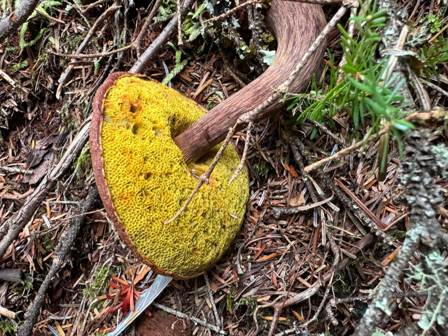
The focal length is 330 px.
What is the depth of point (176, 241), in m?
0.163
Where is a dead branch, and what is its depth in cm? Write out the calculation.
Pixel: (244, 153)
Endpoints: (229, 183), (252, 122)
Size in the image = √((252 − 229)² + (183 − 122)²) = 65 px
True size ≈ 2.5 cm
Depth = focal length × true size ÷ size in the image = 330 × 2.5 ÷ 65 = 12.7 cm
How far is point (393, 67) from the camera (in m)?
0.113
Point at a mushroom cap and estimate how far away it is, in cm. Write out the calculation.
Pixel: (161, 177)
Endpoints: (111, 75), (207, 267)
Size in the image = √((207 − 111)² + (267 − 75)²) = 215 px
True size ≈ 10.5 cm
Depth = focal length × true size ÷ size in the image = 330 × 10.5 ÷ 215 = 16.1 cm
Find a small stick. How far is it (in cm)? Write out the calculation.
Pixel: (204, 174)
Endpoints: (166, 224), (234, 127)
Size in the image = √((234 − 166)² + (224 − 127)²) = 118 px
True size ≈ 4.7 cm
Depth = focal length × true size ÷ size in the image = 330 × 4.7 ÷ 118 = 13.1 cm
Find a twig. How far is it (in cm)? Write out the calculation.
Pixel: (366, 298)
Endpoints: (325, 309), (426, 291)
Size in the image = √((426 − 325)² + (309 − 291)²) = 103 px
True size ≈ 4.9 cm
Depth = focal length × true size ÷ size in the image = 330 × 4.9 ÷ 103 = 15.7 cm
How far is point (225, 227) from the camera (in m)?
0.184
